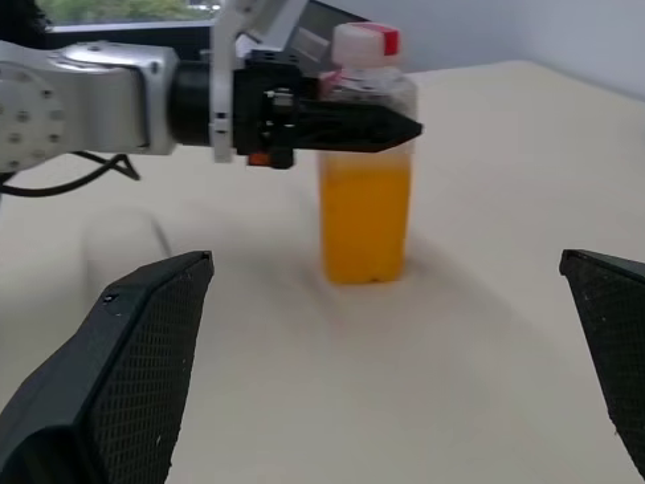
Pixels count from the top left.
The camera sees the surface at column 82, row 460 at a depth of 6 cm.
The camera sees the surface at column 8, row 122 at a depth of 27 cm.
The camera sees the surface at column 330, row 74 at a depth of 32 cm.
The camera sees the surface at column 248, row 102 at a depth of 30 cm.
